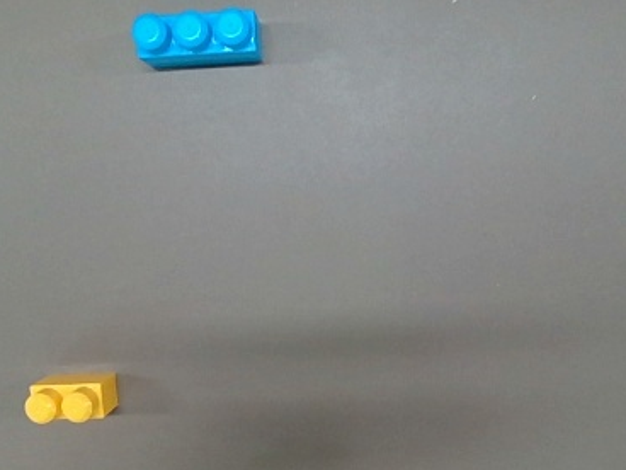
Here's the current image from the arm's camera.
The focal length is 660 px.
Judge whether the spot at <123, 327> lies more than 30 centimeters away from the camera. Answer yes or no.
yes
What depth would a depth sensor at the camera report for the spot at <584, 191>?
about 55.7 centimeters
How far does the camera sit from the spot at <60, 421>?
about 58.9 centimeters
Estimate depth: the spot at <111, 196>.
about 57.4 centimeters
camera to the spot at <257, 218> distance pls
about 57.0 centimeters
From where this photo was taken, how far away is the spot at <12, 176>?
about 57.7 centimeters
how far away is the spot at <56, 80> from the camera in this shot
about 57.0 centimeters
